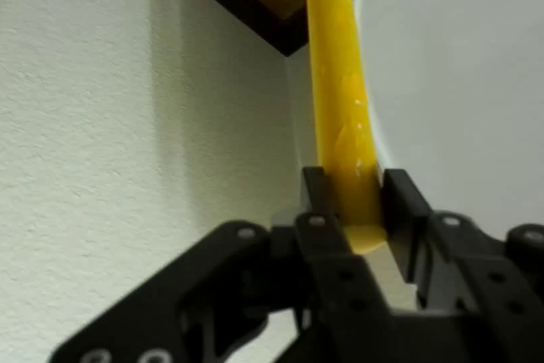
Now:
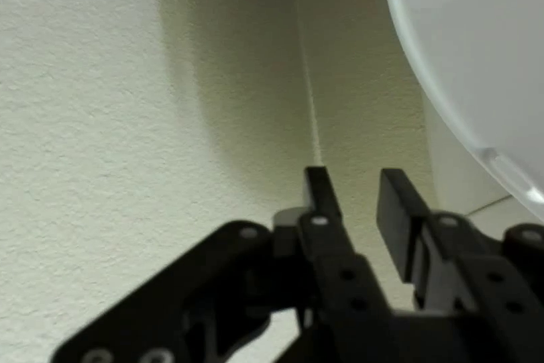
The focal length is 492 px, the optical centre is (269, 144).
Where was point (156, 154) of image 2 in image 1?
[137, 233]
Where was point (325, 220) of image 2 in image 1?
on the gripper
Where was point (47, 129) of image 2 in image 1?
[29, 208]
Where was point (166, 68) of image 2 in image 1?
[154, 148]
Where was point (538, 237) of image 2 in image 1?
on the gripper
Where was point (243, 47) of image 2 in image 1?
[233, 128]
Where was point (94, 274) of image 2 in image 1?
hidden
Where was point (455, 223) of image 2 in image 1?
on the gripper
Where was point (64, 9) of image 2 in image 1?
[59, 92]
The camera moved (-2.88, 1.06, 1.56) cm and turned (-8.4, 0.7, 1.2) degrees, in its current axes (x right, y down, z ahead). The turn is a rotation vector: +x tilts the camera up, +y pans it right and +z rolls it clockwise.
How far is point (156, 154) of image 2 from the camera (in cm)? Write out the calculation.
Match in image 1: (137, 233)
Lens distortion: small
With the camera's turn undone = (137, 233) rotated by (8.4, -0.7, -1.2) degrees = (134, 163)
Disparity in x = 134 - 156 = -22 px
Pixels from centre = 134 - 269 = -135 px
Depth = (focal length * move right - pixels from centre * move ahead) / disparity = (492 * (-2.88) - (-135) * 1.56) / (-22) = (-1416.96 - (-210.6)) / (-22) = -1206.36 / (-22) = 54.8 cm
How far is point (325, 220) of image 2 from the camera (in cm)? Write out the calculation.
Match in image 1: it moves with the camera, so can't triangulate
Depth: about 12.7 cm
